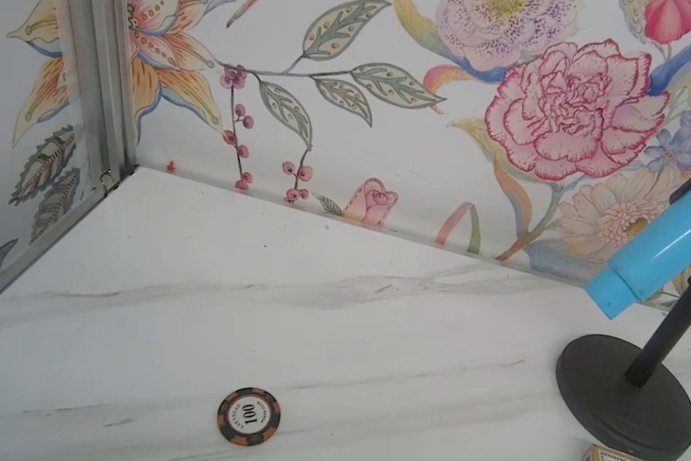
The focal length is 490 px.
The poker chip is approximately 0.040 meters in width.
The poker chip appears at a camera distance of 0.325 meters.
